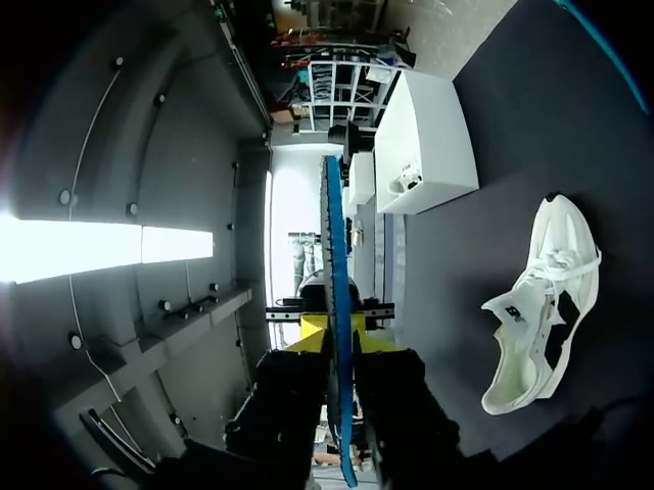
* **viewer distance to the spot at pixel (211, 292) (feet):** 11.7
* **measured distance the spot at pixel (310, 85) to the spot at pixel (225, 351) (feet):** 17.6
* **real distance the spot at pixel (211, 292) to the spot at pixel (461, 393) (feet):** 14.0
